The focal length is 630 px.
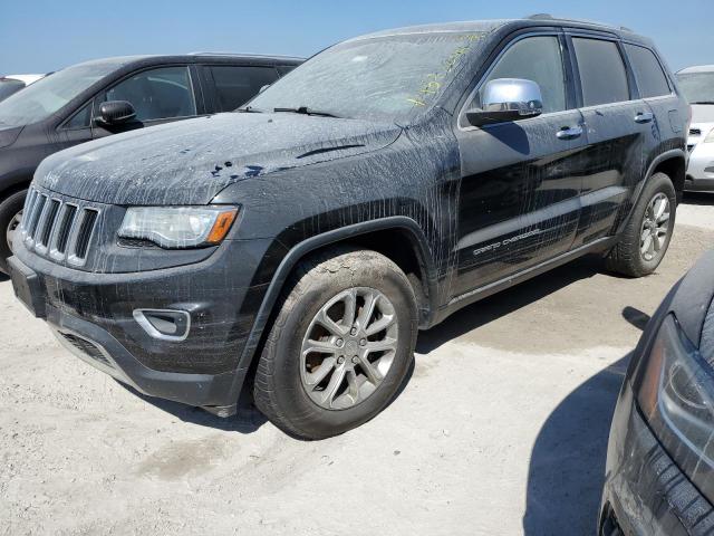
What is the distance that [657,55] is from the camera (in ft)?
16.3

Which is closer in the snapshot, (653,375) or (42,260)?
(653,375)

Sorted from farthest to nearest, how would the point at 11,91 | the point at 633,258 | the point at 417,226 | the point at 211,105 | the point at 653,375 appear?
the point at 11,91
the point at 211,105
the point at 633,258
the point at 417,226
the point at 653,375

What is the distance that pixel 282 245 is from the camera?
2.34 meters

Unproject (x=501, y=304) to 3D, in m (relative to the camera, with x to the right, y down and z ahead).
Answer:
(1.02, 0.25, 4.41)

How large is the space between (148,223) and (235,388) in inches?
27.9

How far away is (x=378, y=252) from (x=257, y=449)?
1.02 metres

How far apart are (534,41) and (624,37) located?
4.42ft

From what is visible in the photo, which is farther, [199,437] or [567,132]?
[567,132]

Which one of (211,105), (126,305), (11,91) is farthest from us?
(11,91)

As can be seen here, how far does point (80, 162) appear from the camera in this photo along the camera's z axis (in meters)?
2.68

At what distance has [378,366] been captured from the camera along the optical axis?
285 centimetres

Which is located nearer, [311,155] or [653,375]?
[653,375]

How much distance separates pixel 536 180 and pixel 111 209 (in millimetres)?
2185

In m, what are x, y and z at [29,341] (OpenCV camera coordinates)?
(-2.02, 0.45, 3.86)

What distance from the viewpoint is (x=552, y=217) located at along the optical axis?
3.57 metres

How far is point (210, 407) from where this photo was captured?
2482mm

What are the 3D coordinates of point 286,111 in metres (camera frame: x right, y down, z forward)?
(-0.39, -0.87, 3.46)

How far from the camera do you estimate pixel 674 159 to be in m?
4.85

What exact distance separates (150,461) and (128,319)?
72cm

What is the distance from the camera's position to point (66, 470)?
2.60 m

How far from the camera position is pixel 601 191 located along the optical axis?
400cm

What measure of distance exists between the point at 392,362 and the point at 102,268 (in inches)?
51.3
